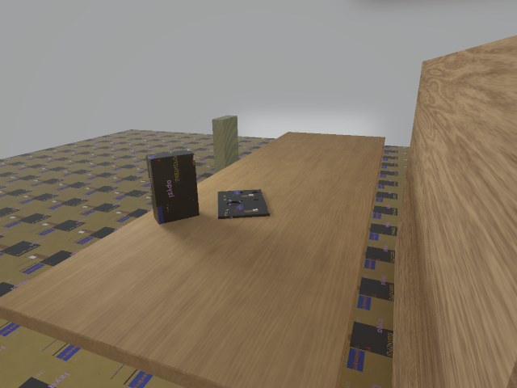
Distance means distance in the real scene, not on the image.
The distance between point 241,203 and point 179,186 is 20.2 cm.
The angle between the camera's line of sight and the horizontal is 20°.
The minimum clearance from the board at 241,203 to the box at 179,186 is 5.2 cm.
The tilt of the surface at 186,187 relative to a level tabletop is 90°.
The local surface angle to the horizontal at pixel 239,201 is 5°.
